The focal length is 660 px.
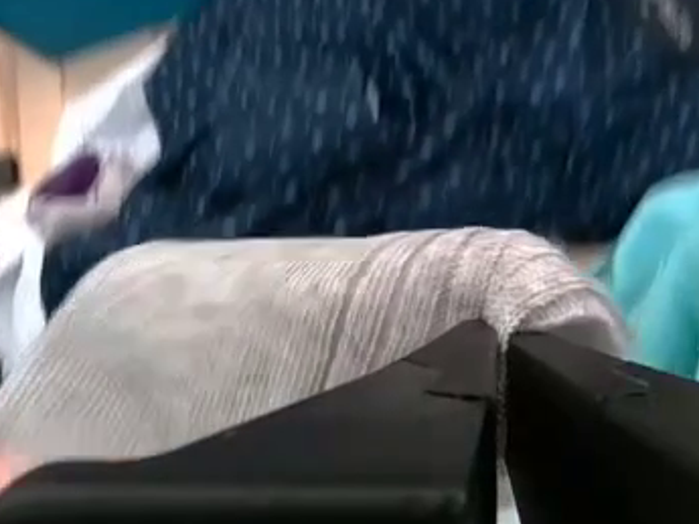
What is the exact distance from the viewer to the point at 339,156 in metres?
0.291

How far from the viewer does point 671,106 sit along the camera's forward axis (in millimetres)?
316

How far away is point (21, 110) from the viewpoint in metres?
0.491

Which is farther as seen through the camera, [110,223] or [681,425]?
[110,223]

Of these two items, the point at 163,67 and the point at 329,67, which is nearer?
the point at 329,67

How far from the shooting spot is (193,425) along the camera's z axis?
0.409 feet

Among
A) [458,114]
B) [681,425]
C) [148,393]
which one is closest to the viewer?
[681,425]

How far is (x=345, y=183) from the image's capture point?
0.294m

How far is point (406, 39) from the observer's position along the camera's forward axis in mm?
317

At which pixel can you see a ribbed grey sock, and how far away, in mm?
[290, 328], 124 mm

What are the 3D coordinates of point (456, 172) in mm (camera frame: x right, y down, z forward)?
(50, -41, 300)

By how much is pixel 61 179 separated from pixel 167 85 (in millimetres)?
82

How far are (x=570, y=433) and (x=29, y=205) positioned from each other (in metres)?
0.396

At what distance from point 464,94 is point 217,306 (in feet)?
0.719

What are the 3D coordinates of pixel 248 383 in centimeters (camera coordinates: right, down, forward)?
(-1.8, 2.2, 12.4)

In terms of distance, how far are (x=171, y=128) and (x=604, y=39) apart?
0.782ft

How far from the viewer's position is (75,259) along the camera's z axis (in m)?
0.315

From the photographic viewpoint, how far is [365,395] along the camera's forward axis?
5.7 cm
